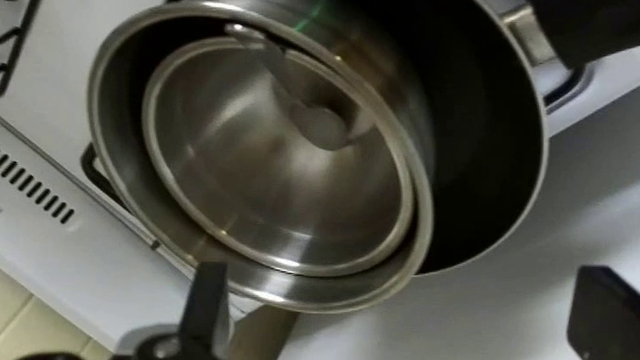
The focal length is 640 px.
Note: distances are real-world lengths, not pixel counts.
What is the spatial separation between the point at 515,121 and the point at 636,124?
19.8 cm

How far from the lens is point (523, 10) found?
33.7cm

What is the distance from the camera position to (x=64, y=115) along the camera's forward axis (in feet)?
2.046

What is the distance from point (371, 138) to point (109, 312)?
401 mm

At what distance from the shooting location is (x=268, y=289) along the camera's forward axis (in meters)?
0.435

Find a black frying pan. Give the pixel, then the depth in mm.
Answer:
[482,126], 414 mm

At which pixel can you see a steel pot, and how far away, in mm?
[113, 100], 389 mm

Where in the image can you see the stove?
(101,13)

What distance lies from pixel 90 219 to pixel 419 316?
36.7 cm

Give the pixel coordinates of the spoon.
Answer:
[284, 68]

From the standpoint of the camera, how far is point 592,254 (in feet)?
1.571

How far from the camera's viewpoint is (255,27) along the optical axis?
30.3 centimetres

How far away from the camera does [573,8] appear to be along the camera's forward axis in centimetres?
31.4

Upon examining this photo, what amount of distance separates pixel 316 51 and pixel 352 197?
6.13 inches

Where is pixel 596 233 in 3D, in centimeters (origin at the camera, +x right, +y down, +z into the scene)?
(20.3, 4.0, 48.9)

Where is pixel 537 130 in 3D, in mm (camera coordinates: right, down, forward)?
(120, -27, 369)

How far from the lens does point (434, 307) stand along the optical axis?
583 mm

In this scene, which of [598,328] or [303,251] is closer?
[598,328]

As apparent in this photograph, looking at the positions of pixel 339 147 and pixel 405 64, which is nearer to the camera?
pixel 405 64

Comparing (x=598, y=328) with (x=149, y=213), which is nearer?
(x=598, y=328)

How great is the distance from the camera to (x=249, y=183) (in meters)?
0.456
